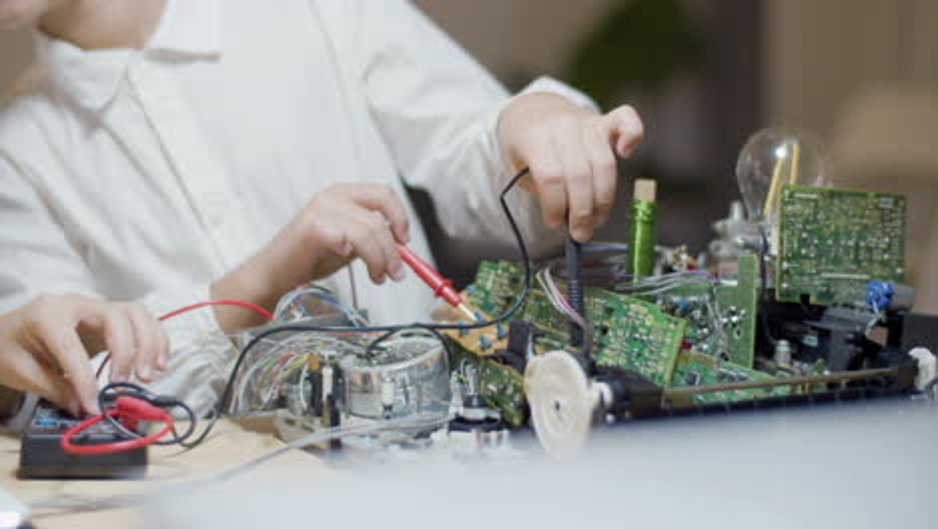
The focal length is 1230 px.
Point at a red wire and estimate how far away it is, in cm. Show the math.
Location: (203, 305)
Opposite edges: (95, 375), (259, 305)
Size in pixels = sqrt((259 - 95)^2 + (375 - 305)^2) = 178 px
Actual size ≈ 13.2 cm
Distance = focal length * actual size / size in pixels = 1230 * 13.2 / 178 = 91.2 cm
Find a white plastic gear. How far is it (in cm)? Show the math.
Location: (560, 401)
Opposite edges: (552, 351), (570, 455)
Size in pixels = sqrt((570 - 552)^2 + (455 - 351)^2) = 106 px
Actual size ≈ 5.7 cm
Distance = focal length * actual size / size in pixels = 1230 * 5.7 / 106 = 66.1 cm
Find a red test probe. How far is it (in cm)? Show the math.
Location: (433, 279)
Opposite edges: (397, 245), (476, 319)
Size in pixels = sqrt((476 - 397)^2 + (319 - 245)^2) = 108 px
Actual size ≈ 7.3 cm
Distance = focal length * actual size / size in pixels = 1230 * 7.3 / 108 = 83.1 cm
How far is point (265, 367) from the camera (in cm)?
79.8
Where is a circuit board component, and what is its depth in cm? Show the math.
Location: (606, 313)
Opposite edges: (447, 333), (682, 337)
Size in pixels = sqrt((682 - 447)^2 + (337 - 333)^2) = 235 px
Actual size ≈ 14.2 cm
Distance = focal length * actual size / size in pixels = 1230 * 14.2 / 235 = 74.3 cm
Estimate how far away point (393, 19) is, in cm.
119.2
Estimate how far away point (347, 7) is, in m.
1.192
